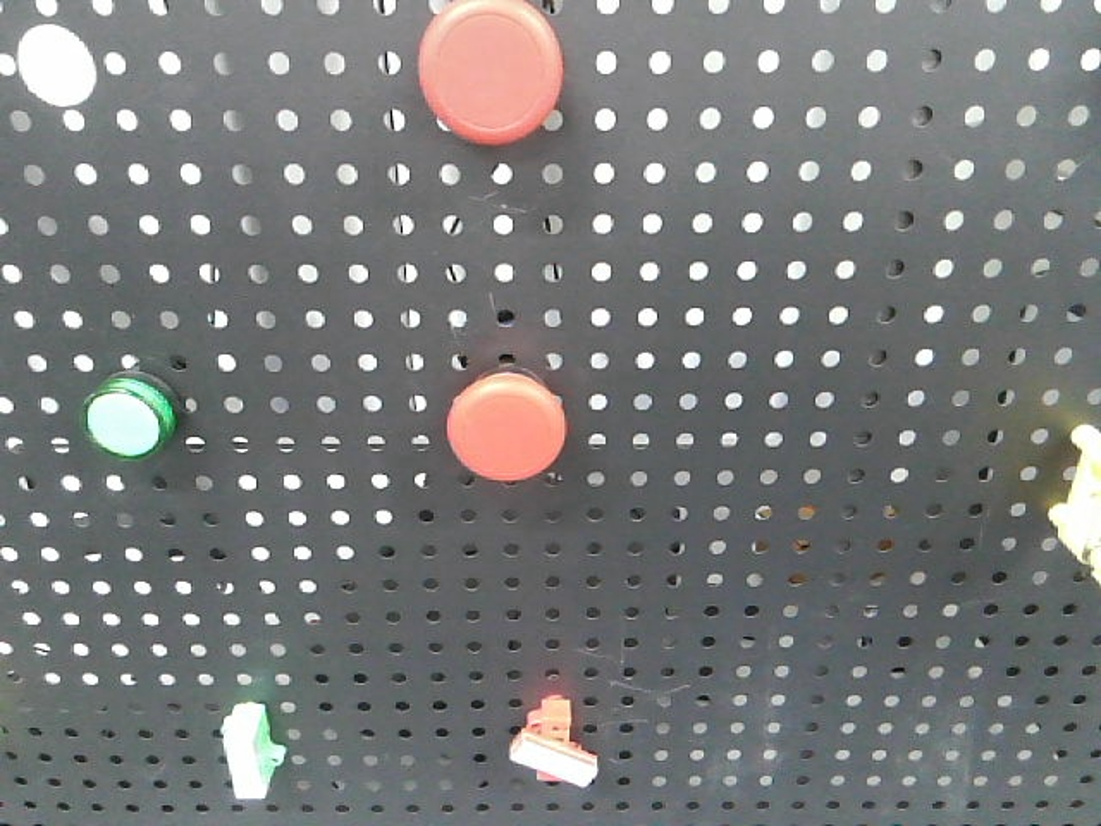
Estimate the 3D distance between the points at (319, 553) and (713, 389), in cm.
15.9
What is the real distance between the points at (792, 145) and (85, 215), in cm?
22.1
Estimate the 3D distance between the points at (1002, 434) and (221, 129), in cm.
28.3
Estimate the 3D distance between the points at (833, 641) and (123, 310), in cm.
29.5
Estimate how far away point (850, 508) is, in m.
0.319
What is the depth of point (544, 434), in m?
0.275
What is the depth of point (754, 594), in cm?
33.6
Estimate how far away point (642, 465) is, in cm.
30.6
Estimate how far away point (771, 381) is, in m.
0.293
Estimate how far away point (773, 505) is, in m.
0.316
